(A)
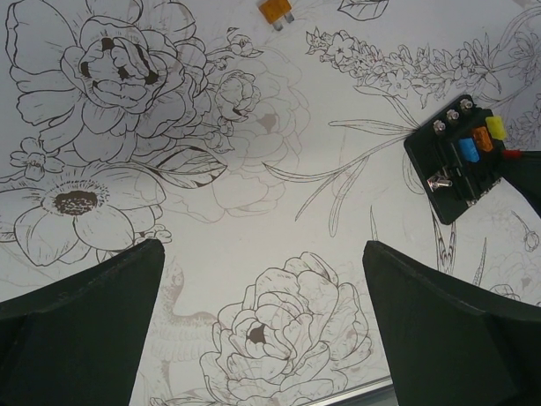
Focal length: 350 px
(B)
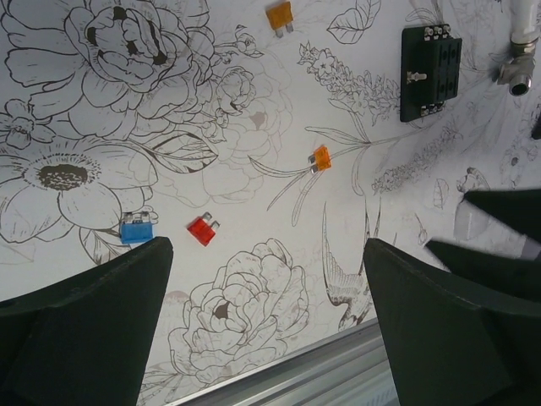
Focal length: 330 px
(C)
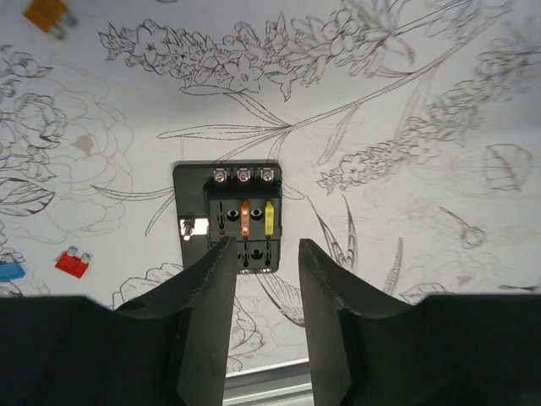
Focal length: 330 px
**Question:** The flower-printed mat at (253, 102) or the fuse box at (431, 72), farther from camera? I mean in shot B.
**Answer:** Depth comparison of the flower-printed mat at (253, 102) and the fuse box at (431, 72): the farther is the fuse box.

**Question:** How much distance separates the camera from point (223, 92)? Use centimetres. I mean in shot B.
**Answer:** By my estimate, point (223, 92) is 22 centimeters from the camera.

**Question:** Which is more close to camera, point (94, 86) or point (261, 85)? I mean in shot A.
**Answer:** Looking at point (94, 86) and point (261, 85), what sits nearer the lens is point (94, 86).

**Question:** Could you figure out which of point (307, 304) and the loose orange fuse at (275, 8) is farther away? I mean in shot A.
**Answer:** Depth comparison of point (307, 304) and the loose orange fuse at (275, 8): the farther is point (307, 304).

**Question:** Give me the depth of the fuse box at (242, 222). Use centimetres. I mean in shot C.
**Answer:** The camera depth at the fuse box at (242, 222) is 21 centimeters.

